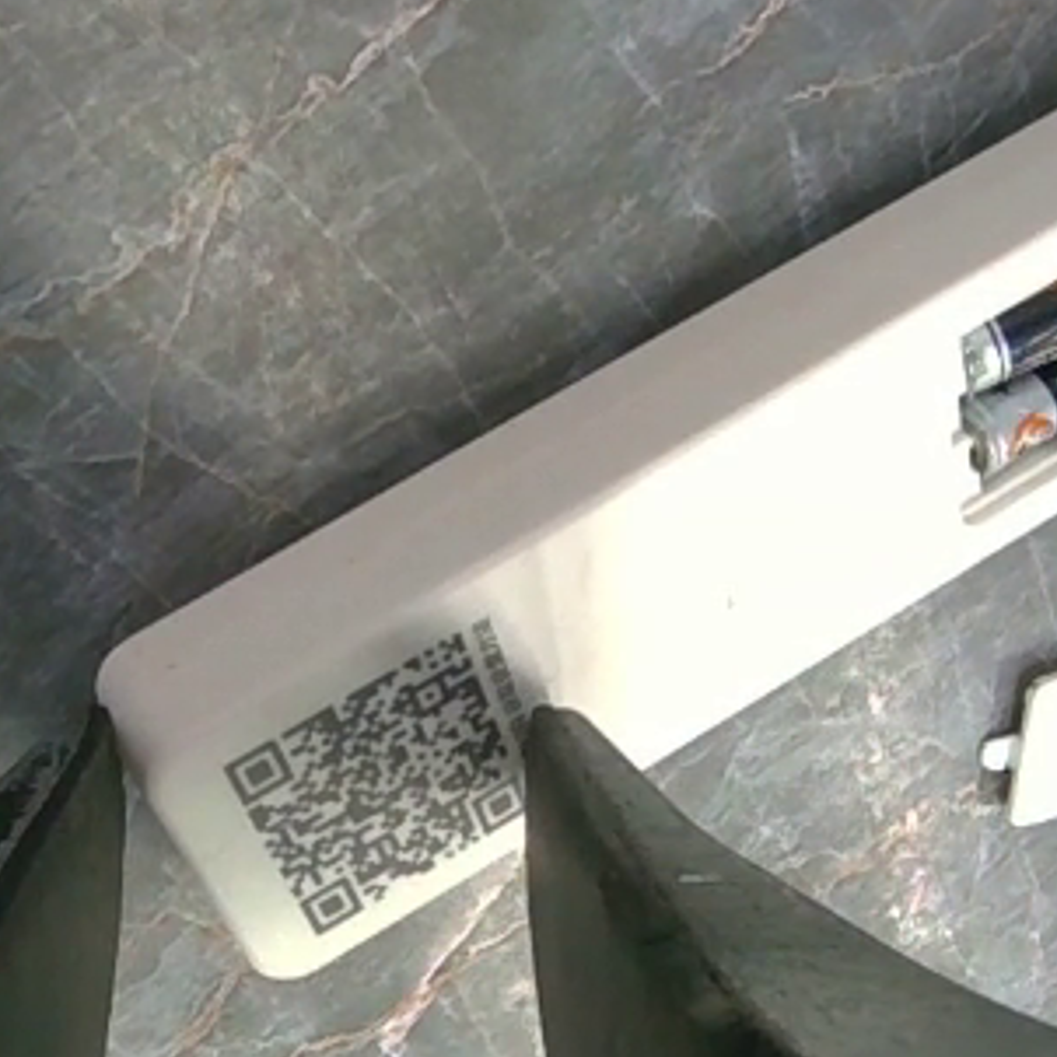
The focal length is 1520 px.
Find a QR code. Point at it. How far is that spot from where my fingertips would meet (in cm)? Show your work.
Where the fingertips would meet: pixel (323, 747), depth: about 14.9 cm
QR code: pixel (386, 782), depth: about 14.3 cm
Forward = object depth - fingertip depth = 14.3 - 14.9 = -0.6 cm
Right of the fingertips: about 0.6 cm
Down from the fingertips: about 0.3 cm
Distance = sqrt(forward^2 + right^2 + down^2) = sqrt((-0.6)^2 + 0.6^2 + 0.3^2) = 0.9 cm
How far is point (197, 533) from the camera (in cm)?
15.0
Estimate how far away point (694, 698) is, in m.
0.153
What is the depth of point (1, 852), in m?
0.104
